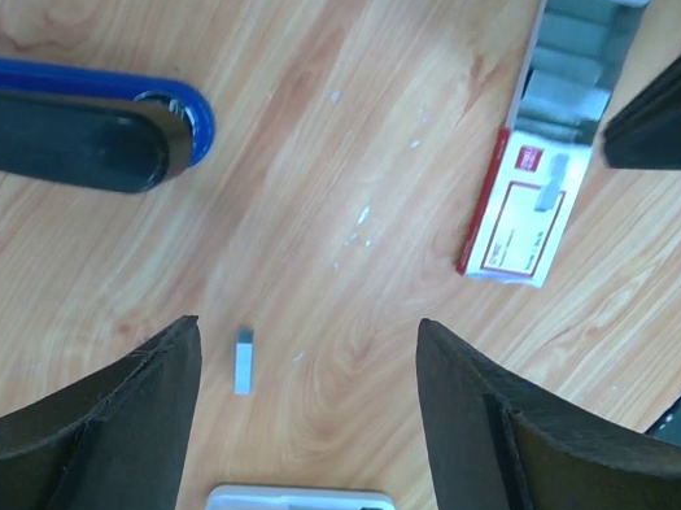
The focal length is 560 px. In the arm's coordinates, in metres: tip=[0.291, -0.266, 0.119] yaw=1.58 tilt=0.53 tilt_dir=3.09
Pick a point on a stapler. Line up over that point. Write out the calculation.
Stapler: at (101, 130)
Spot straight below the gripper: (299, 214)
Offset right in the image ≈ -0.063 m
Offset up in the image ≈ 0.045 m
Image right, in the arm's axes = (cos(yaw), sin(yaw)) = (cos(1.58), sin(1.58)) = (-0.009, 1.000)
Image up, in the arm's axes = (-sin(yaw), cos(yaw)) = (-1.000, -0.009)
Move = offset right × image right + offset up × image up = -0.063 × (-0.009, 1.000) + 0.045 × (-1.000, -0.009) = (-0.044, -0.063) m
New position = tip + move = (0.291, -0.266) + (-0.044, -0.063) = (0.247, -0.329) m
Distance to move = √((-0.044)² + (-0.063)²) = 0.077 m
Lined up before the move (within 0.02 m)? 0.077 ≥ 0.02, so no
